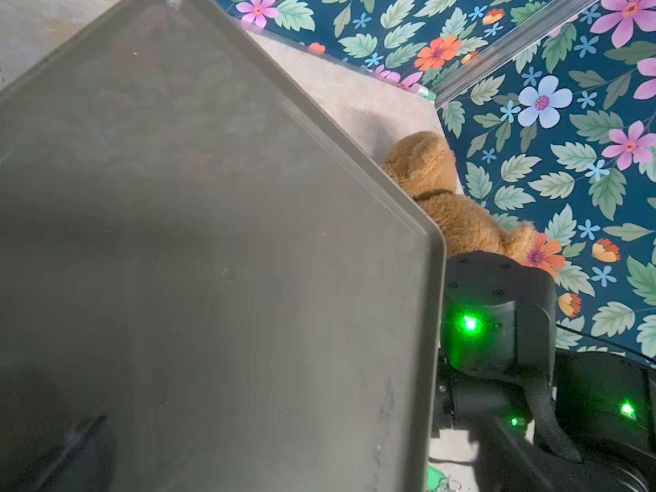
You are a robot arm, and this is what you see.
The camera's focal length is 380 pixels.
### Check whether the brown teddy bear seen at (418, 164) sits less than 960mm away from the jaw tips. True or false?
True

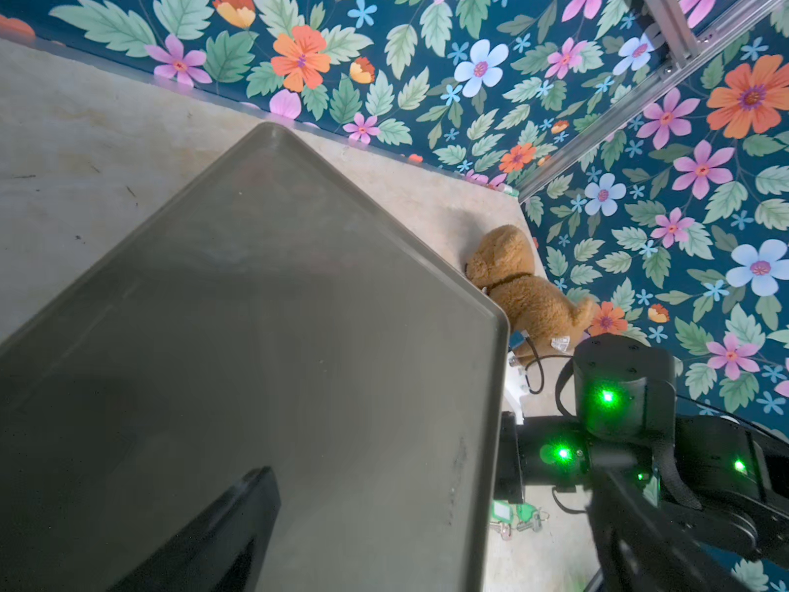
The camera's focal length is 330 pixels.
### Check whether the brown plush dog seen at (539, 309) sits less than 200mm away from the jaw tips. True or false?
False

